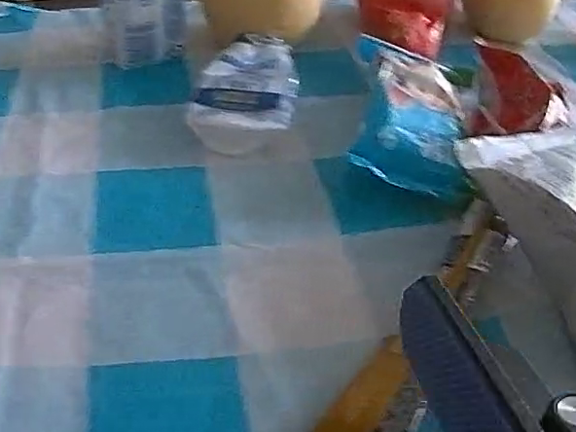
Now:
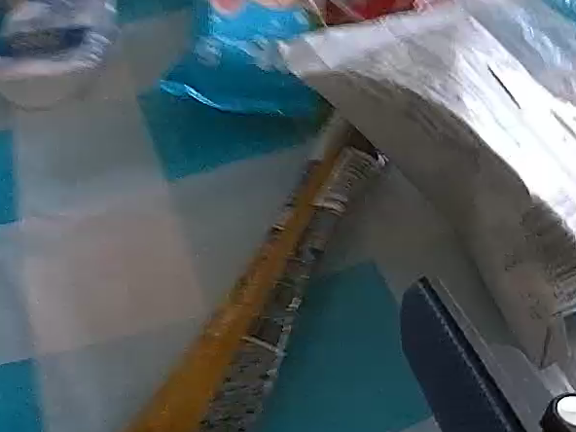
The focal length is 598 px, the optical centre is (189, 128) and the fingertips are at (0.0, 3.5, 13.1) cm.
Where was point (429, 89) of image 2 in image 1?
[561, 193]
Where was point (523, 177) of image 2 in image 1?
out of view
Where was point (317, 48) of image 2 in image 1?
[480, 149]
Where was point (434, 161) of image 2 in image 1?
[552, 246]
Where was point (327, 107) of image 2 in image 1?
[471, 196]
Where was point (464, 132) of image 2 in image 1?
out of view
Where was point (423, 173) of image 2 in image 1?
[541, 254]
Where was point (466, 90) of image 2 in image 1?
out of view
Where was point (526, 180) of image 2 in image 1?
out of view
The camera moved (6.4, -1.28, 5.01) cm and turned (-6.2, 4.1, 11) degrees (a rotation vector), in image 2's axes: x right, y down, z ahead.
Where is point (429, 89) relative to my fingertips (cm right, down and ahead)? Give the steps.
In image 1: (561, 193)
Lens distortion: too large to triangulate
Depth by eye: about 16.8 cm
Right of the camera: about 7.2 cm
Down from the camera: about -1.2 cm
From the fingertips = (right, down, depth) - fingertips = (7.2, -1.2, 16.8) - (0.0, 3.5, 13.1) = (7.2, -4.7, 3.7) cm
Between the fingers? no
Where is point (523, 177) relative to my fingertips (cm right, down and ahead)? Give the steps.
In image 1: out of view, so can't triangulate
Depth by eye: about 14.7 cm
Right of the camera: about 9.3 cm
Down from the camera: about 1.3 cm
From the fingertips = (right, down, depth) - fingertips = (9.3, 1.3, 14.7) - (0.0, 3.5, 13.1) = (9.3, -2.2, 1.6) cm
Between the fingers? no
